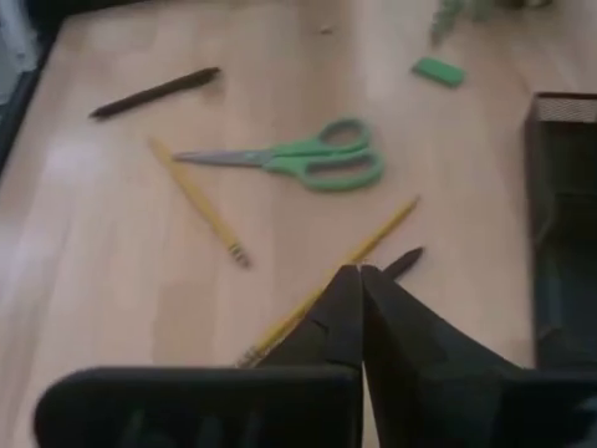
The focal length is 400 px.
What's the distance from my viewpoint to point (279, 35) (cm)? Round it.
45 centimetres
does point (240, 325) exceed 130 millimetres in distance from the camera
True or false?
true
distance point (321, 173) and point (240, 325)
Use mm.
141 millimetres
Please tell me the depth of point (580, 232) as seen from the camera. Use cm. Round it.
26 centimetres
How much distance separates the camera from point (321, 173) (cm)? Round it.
35 centimetres
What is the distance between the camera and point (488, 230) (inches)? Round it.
12 inches
